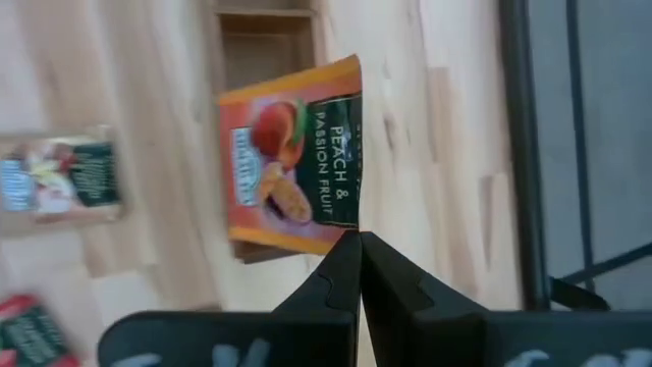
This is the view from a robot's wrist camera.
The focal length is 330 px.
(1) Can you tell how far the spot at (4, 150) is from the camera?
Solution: 21.0 centimeters
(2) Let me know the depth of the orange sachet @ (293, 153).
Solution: 13.0 centimeters
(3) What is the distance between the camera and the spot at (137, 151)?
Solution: 23.8 centimeters
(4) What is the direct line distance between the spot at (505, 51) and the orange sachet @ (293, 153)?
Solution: 31.5 centimeters
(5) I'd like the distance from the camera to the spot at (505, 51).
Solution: 34.0 centimeters
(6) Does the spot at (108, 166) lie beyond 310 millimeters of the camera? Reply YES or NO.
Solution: NO
